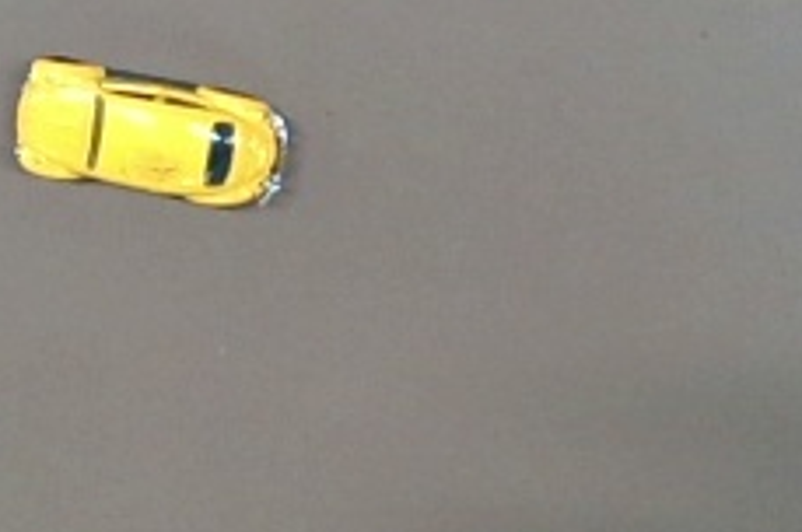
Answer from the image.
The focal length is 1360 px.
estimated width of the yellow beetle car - 1.8 inches
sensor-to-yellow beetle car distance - 20.8 inches
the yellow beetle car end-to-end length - 4.3 inches
